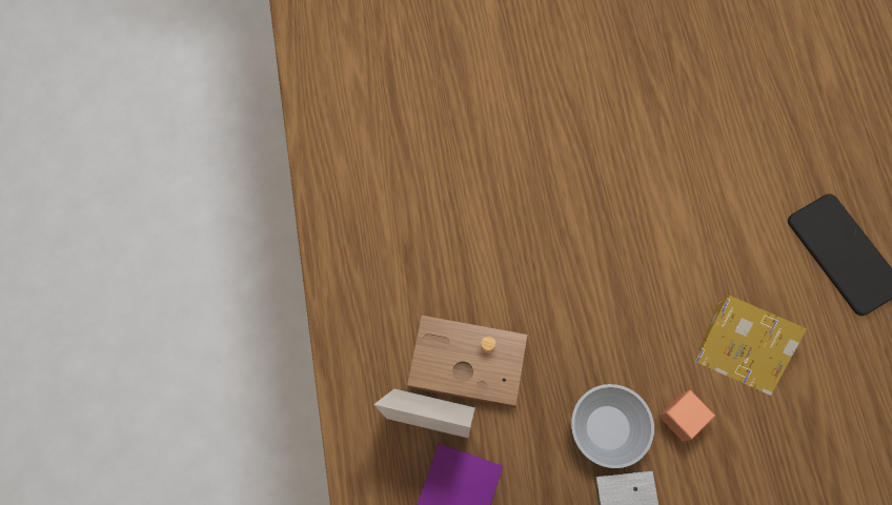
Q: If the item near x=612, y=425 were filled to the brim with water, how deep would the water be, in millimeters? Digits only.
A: 31
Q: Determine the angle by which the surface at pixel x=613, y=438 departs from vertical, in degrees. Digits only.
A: 90
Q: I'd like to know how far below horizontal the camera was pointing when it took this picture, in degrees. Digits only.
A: 72
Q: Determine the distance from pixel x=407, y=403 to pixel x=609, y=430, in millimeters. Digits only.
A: 257
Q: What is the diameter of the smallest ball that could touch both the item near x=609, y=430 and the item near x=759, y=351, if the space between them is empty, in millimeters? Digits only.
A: 97
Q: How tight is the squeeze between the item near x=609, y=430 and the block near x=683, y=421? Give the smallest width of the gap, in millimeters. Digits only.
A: 16
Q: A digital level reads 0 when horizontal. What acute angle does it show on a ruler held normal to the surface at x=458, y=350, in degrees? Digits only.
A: 90
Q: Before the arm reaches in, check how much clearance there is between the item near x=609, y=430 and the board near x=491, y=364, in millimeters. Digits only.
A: 68
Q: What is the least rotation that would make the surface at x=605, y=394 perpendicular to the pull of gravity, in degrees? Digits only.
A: 59
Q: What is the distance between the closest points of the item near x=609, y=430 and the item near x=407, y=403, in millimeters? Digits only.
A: 115
